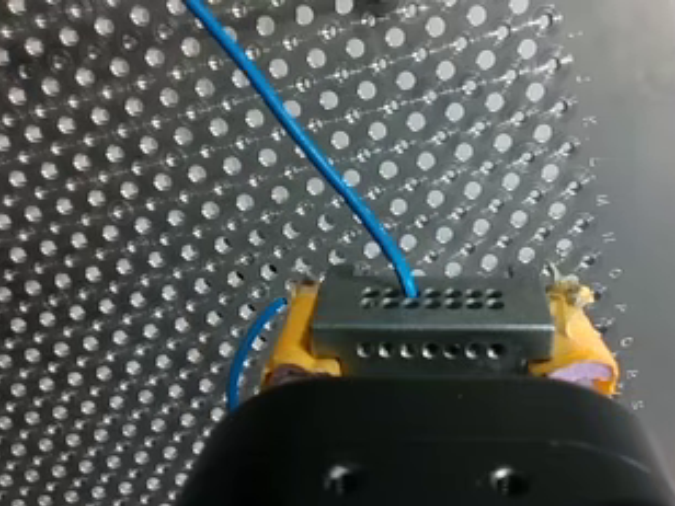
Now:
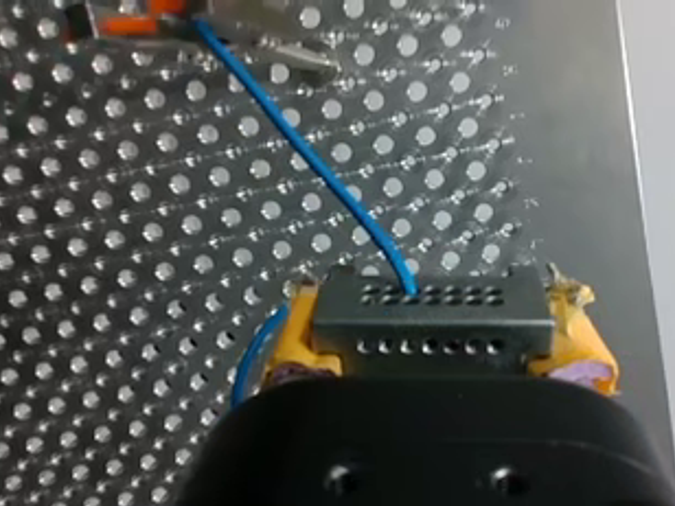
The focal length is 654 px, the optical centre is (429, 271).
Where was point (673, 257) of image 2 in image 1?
out of view
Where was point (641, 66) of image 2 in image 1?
out of view
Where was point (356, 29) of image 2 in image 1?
out of view
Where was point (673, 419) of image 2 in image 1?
out of view
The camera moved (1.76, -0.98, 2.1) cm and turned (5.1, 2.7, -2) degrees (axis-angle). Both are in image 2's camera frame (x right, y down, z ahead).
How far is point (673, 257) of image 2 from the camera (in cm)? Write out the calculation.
In image 1: out of view, so can't triangulate
Estimated depth ≈ 32.1 cm
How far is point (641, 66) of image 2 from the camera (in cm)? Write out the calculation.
In image 1: out of view, so can't triangulate
Estimated depth ≈ 30.1 cm
